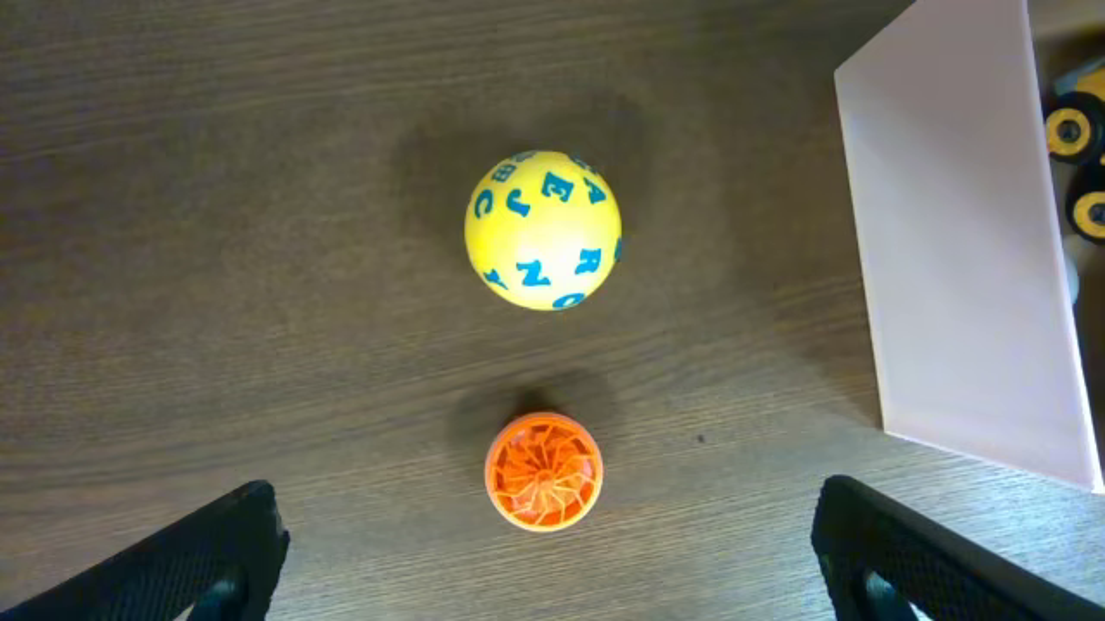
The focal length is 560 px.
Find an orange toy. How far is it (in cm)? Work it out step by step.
Location: (543, 468)
Endpoints: (486, 471), (603, 471)
Span in the image = 603 - 486 = 117 px
Real span ≈ 5.2 cm
Depth = focal length · real span / span in the image = 560 · 5.2 / 117 = 24.9 cm
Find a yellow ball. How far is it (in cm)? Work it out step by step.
Location: (543, 221)
Endpoints: (543, 152), (543, 309)
Span in the image = 309 - 152 = 157 px
Real span ≈ 6.2 cm
Depth = focal length · real span / span in the image = 560 · 6.2 / 157 = 22.1 cm
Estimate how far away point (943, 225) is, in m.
0.22
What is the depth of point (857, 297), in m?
0.28
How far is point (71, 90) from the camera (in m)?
0.27
